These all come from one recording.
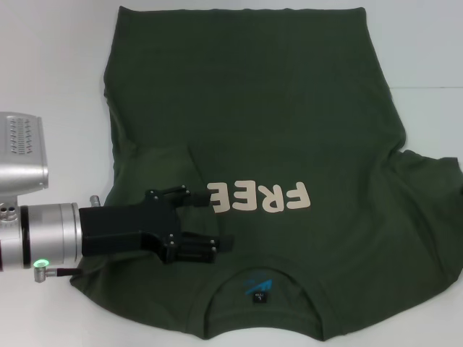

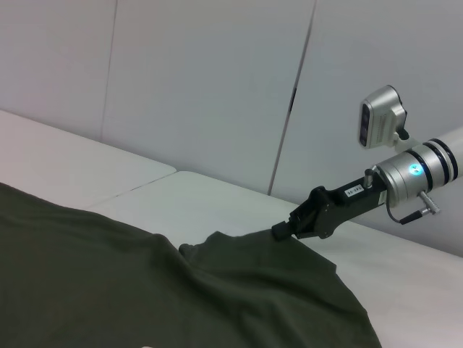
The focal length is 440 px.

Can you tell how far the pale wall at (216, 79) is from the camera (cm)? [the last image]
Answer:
83.7 cm
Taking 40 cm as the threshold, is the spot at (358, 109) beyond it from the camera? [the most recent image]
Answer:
yes
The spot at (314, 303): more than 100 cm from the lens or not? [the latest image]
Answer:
no
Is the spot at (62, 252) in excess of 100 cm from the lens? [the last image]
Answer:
no
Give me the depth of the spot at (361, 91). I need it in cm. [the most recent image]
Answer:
76.0 cm
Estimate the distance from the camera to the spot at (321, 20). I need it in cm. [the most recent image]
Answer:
75.6 cm
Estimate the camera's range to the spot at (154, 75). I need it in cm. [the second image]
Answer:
87.6 cm
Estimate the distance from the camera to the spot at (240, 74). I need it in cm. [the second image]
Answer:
82.0 cm
